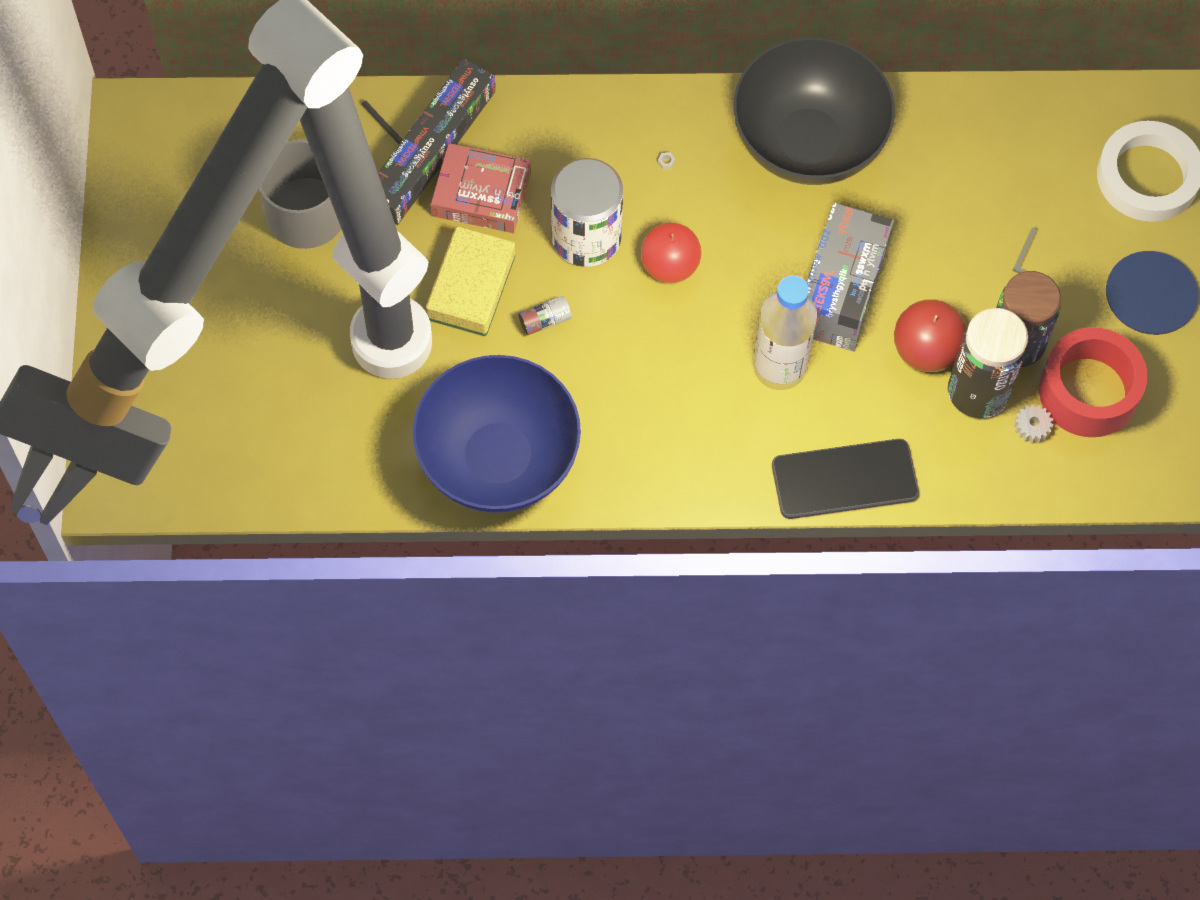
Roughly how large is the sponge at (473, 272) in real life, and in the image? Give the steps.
Real span ≈ 10.7 cm
Opposite edges: (454, 327), (487, 234)
Span in the image = sqrt((487 - 454)^2 + (327 - 234)^2) = 99 px
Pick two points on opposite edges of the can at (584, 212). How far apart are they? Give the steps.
Real span ≈ 7.2 cm
Opposite edges: (551, 212), (621, 212)
Span in the image = 621 - 551 = 70 px
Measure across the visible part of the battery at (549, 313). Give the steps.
Real span ≈ 5.3 cm
Opposite edges: (521, 324), (568, 306)
Span in the image = sqrt((568 - 521)^2 + (324 - 306)^2) = 50 px
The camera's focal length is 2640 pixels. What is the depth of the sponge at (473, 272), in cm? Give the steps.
Depth = focal length * real span / span in the image = 2640 * 10.7 / 99 = 285.3 cm
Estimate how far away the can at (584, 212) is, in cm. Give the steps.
Depth = focal length * real span / span in the image = 2640 * 7.2 / 70 = 271.5 cm
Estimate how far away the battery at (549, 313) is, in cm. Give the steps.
Depth = focal length * real span / span in the image = 2640 * 5.3 / 50 = 279.8 cm
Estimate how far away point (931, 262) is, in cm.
279.8
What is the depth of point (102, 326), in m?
2.758
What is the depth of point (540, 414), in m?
2.708
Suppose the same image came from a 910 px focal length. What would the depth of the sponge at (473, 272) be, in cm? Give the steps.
Depth = focal length * real span / span in the image = 910 * 10.7 / 99 = 98.4 cm
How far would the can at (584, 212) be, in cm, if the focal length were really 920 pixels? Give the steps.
Depth = focal length * real span / span in the image = 920 * 7.2 / 70 = 94.6 cm
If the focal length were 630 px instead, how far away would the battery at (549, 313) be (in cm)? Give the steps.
Depth = focal length * real span / span in the image = 630 * 5.3 / 50 = 66.8 cm
